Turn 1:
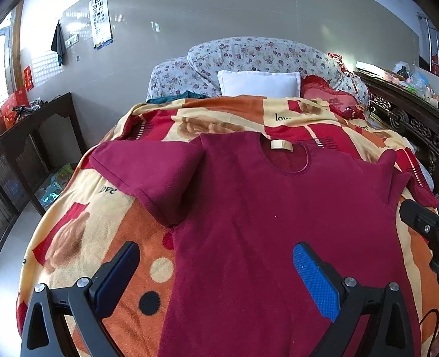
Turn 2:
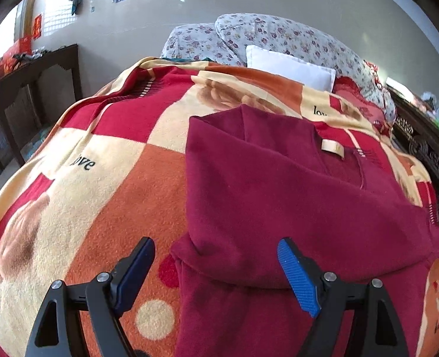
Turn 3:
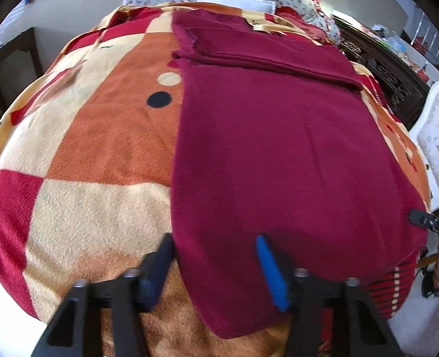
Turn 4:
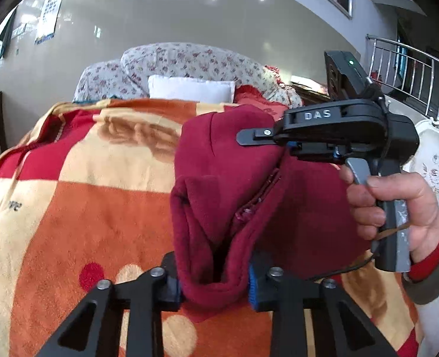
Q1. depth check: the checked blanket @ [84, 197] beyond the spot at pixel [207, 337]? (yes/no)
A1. yes

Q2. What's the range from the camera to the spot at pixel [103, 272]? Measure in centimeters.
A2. ~13.2 cm

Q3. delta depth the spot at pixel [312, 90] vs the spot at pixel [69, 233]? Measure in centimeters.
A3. ~100.4 cm

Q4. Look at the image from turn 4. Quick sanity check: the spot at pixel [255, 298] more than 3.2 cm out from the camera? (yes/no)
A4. yes

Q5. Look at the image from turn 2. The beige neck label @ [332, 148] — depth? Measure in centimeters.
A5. ~23.5 cm

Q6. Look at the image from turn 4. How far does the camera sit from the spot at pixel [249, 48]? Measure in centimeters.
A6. ~104.9 cm

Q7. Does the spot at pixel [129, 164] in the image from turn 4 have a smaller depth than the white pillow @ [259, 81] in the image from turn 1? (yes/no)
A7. yes

